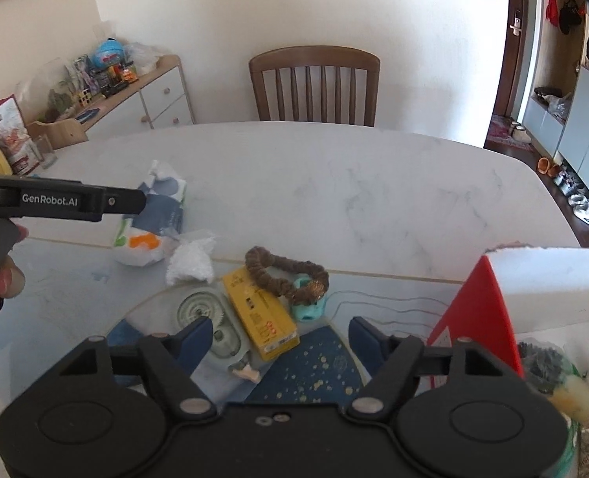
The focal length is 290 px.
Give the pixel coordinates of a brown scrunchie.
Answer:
[284,274]

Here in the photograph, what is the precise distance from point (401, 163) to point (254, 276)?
0.273 meters

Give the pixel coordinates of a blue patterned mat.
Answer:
(320,370)

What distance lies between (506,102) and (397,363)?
3228 mm

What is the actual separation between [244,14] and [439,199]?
0.986m

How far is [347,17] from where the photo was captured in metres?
0.798

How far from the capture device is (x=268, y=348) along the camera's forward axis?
0.637 feet

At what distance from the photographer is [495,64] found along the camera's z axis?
2.537 ft

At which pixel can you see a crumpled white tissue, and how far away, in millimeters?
(192, 258), 255 millimeters

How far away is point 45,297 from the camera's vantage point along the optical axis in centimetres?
25.9

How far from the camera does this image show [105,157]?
480mm

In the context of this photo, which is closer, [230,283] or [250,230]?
[230,283]

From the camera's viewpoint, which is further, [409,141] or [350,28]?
[350,28]

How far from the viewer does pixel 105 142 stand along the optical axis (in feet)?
1.748

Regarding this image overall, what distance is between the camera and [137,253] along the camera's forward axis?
252 millimetres

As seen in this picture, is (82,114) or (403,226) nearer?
(403,226)

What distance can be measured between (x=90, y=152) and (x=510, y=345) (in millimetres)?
728

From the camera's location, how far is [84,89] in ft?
2.532

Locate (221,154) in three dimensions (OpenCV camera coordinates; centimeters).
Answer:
(-10.9, -12.9, 42.1)

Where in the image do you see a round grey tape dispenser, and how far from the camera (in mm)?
(225, 325), 219 mm

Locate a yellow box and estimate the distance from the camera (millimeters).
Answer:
(259, 320), 201 millimeters

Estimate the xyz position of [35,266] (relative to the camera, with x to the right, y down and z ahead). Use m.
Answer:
(-0.370, 0.034, 0.296)
